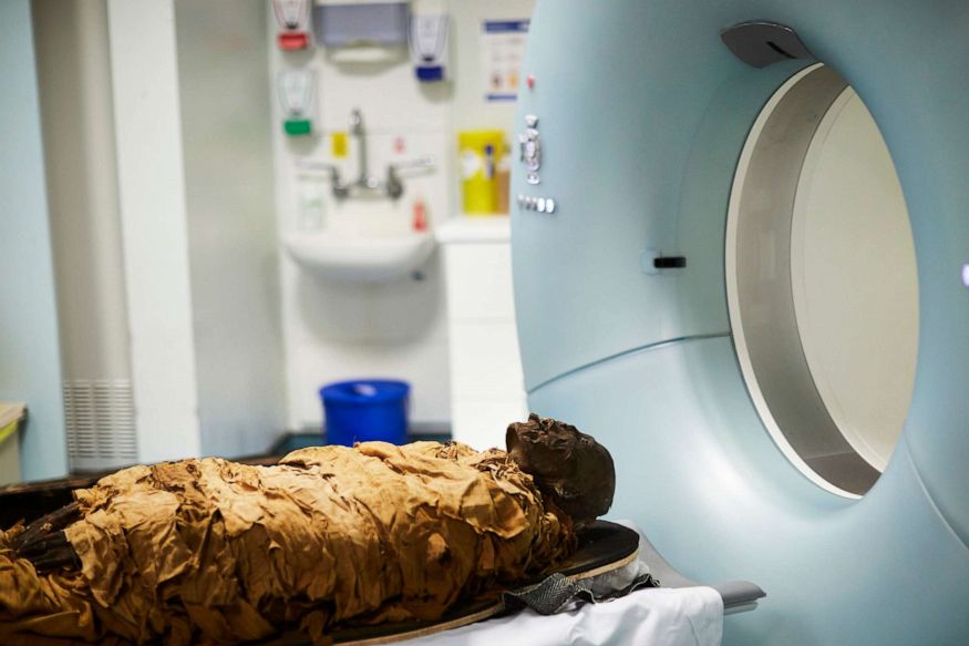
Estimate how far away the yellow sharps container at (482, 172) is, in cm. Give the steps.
Opposite edges: (482, 130), (482, 215)
Physical size ≈ 31.7 cm
Apparent size = 215 − 130 = 85 px
Focal length ≈ 1220 px
Distance = focal length × physical size / apparent size = 1220 × 31.7 / 85 = 455.0 cm
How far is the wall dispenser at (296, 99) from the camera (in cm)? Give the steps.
Opposite edges: (296, 69), (296, 137)
Physical size ≈ 25.8 cm
Apparent size = 137 − 69 = 68 px
Distance = focal length × physical size / apparent size = 1220 × 25.8 / 68 = 462.9 cm
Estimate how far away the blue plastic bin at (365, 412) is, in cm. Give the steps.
Opposite edges: (322, 412), (409, 412)
Physical size ≈ 32.1 cm
Apparent size = 409 − 322 = 87 px
Distance = focal length × physical size / apparent size = 1220 × 32.1 / 87 = 450.1 cm
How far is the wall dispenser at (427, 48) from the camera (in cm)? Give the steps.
Opposite edges: (429, 14), (429, 82)
Physical size ≈ 25.3 cm
Apparent size = 82 − 14 = 68 px
Distance = focal length × physical size / apparent size = 1220 × 25.3 / 68 = 453.9 cm
